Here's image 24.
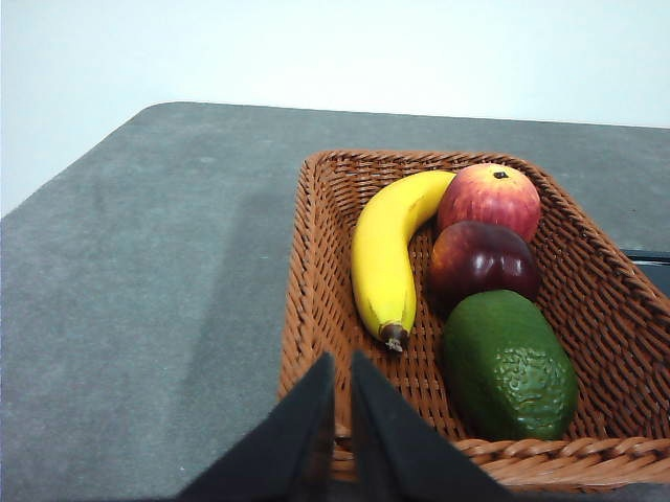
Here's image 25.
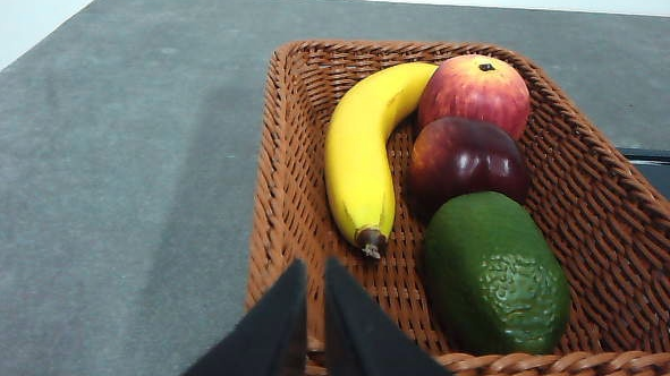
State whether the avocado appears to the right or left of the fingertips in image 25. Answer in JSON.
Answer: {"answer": "right"}
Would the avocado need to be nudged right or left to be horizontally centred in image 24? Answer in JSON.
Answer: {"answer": "left"}
